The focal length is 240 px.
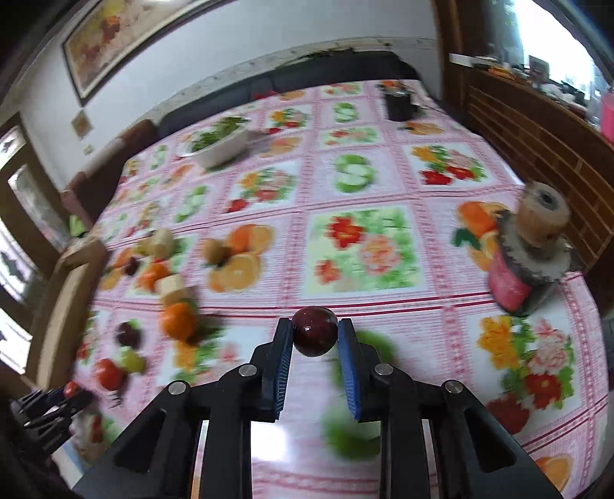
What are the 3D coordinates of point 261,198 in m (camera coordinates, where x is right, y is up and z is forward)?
(-0.066, 0.084, 0.289)

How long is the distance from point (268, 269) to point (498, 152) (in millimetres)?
1086

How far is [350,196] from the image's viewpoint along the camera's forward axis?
24.9 centimetres

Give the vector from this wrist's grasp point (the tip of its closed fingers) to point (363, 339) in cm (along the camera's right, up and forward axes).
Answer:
(3.3, -1.5, 2.4)

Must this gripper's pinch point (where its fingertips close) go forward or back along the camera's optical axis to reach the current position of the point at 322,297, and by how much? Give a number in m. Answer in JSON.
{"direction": "forward", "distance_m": 0.054}

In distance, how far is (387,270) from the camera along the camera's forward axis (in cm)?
18.3

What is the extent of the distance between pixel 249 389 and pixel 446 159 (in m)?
0.317

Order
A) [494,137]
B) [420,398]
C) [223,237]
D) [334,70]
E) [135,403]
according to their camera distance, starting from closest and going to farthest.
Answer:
[420,398] → [135,403] → [223,237] → [494,137] → [334,70]

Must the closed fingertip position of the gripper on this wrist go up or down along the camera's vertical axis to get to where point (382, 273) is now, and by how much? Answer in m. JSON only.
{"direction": "up", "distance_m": 0.029}

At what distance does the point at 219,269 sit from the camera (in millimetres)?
228

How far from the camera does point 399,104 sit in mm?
335

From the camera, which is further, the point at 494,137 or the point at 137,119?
the point at 137,119

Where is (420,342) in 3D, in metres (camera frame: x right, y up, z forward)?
(0.071, -0.052, 0.141)

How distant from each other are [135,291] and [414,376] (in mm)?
318

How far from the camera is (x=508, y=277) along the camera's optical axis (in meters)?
0.113

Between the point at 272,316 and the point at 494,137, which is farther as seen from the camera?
the point at 494,137

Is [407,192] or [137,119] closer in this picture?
[407,192]

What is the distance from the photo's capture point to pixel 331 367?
0.477 feet

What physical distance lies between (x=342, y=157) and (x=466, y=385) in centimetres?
30.0

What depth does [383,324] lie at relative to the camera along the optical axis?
0.157 meters

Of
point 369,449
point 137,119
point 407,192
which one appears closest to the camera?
point 369,449

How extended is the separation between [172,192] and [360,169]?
0.347 meters

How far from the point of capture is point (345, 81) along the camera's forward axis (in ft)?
3.610

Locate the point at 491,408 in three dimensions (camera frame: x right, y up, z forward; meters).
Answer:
(0.112, -0.091, 0.095)

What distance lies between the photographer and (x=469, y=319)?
0.139m

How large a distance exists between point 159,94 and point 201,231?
1.966 m

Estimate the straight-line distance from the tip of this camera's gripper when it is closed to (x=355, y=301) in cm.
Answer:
5.5
